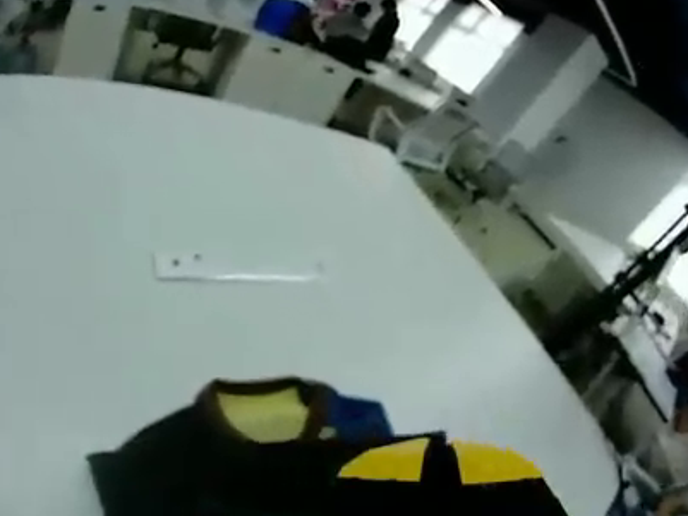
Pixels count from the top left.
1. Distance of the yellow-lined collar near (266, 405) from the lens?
around 35.2 centimetres
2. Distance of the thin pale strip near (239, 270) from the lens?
around 48.8 centimetres
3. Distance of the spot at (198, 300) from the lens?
around 41.8 centimetres
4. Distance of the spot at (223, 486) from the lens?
around 26.6 centimetres
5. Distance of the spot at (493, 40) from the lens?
around 458.7 centimetres
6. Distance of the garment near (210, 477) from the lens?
around 26.7 centimetres
